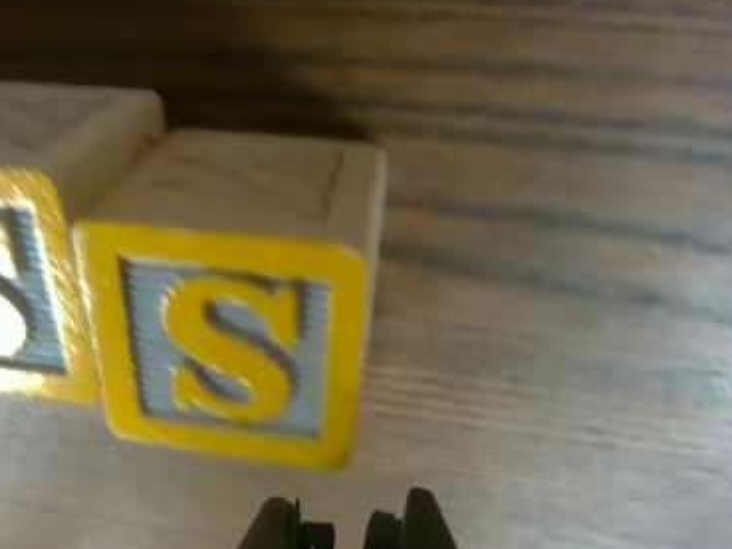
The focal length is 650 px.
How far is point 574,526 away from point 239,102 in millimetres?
96

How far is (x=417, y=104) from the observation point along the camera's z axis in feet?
0.28

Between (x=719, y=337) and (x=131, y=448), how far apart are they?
0.10 meters

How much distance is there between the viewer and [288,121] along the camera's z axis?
0.09 metres

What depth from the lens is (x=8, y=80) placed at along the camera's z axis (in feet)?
0.28

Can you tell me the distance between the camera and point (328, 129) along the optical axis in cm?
8.8

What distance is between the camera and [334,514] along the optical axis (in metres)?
0.13

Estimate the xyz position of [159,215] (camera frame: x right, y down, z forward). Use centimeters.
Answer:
(-2.1, -0.6, 6.5)

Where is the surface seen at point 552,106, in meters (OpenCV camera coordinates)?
(0.023, -0.021, 0.084)

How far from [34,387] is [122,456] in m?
0.06

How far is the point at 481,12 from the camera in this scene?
0.08m

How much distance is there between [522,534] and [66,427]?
9.1 centimetres

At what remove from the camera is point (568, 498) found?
0.388 feet

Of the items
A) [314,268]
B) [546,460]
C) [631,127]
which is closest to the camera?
[314,268]

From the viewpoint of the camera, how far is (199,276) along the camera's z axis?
6.5 cm

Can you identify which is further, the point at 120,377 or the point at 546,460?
the point at 546,460

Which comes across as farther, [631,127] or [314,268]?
[631,127]

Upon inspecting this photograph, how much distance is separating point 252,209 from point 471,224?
37 mm

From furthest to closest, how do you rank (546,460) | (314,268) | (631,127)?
(546,460) > (631,127) > (314,268)

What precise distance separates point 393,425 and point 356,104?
5.6 centimetres

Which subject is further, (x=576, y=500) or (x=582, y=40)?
(x=576, y=500)

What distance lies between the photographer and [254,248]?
0.06 metres

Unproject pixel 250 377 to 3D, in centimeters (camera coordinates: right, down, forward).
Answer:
(-1.3, 1.2, 7.1)
